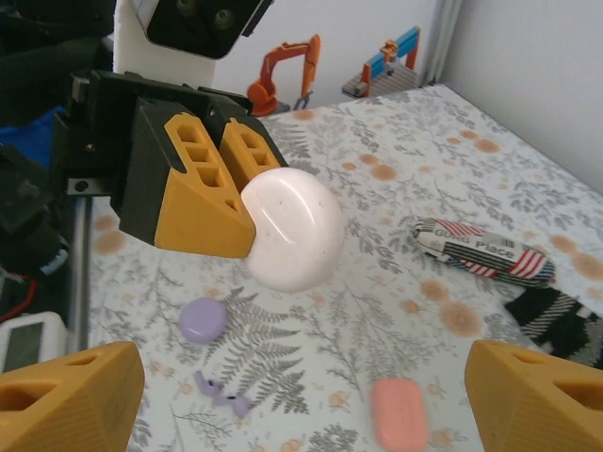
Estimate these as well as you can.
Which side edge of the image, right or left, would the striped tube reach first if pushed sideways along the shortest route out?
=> right
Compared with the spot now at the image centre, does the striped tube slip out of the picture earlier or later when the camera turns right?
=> later
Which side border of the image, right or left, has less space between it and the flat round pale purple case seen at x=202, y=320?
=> left
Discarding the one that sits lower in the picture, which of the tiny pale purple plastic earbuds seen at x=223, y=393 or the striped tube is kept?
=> the striped tube
